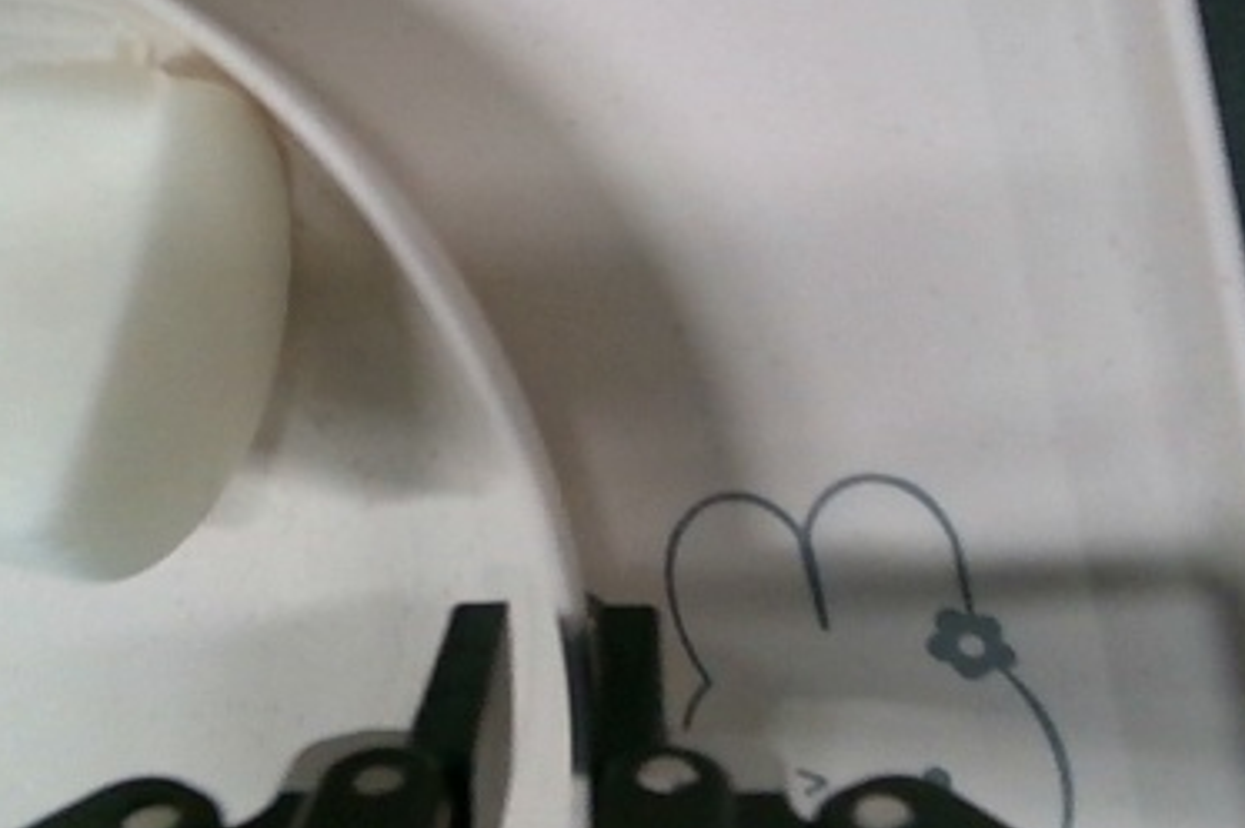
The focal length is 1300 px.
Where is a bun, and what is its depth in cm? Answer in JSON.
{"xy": [81, 328], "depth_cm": 14.7}
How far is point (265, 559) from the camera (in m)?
0.184
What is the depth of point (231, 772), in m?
0.192
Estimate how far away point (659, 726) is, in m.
0.133
